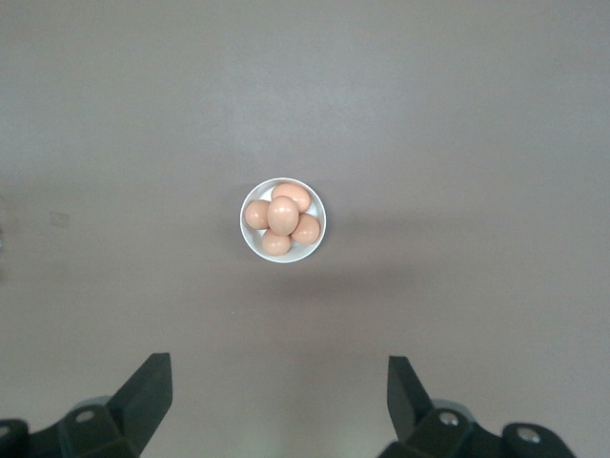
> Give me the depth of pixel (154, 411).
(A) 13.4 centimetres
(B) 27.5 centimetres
A
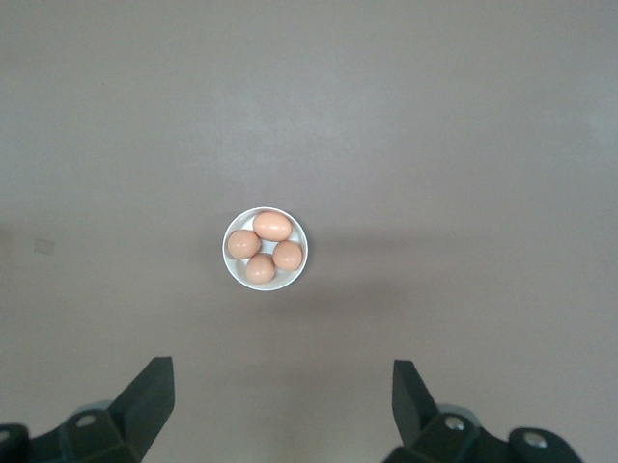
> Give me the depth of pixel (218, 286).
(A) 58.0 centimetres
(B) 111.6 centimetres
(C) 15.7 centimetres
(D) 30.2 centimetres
A
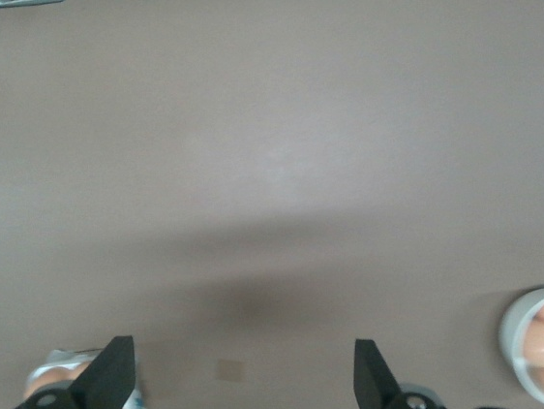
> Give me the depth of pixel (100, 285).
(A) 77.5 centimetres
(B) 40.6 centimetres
B
